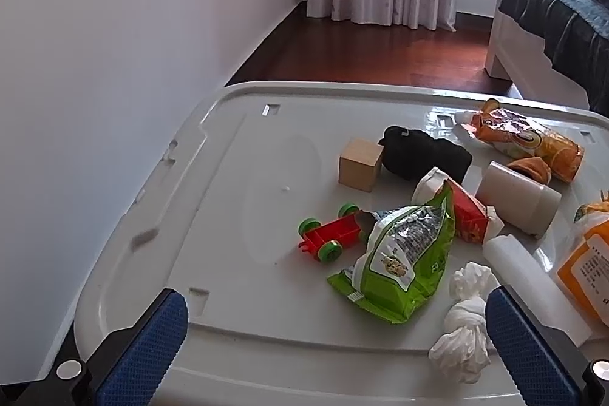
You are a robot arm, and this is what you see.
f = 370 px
Would a person facing the camera need to reach to their left to get the white cylinder at (518,197)?
yes

Suppose the frame were flipped horizontally; would the wooden cube at (362,164) then be leftward of the orange drink pouch at (527,139)?
no

To put the red toy car at (330,236) on the opposite side of the crumpled white tissue at (464,324) in the camera's view, should it be moved left or right?
right

In the camera's view, which way would the wooden cube at (362,164) need to slide to line up with the orange drink pouch at (527,139): left or right?
right

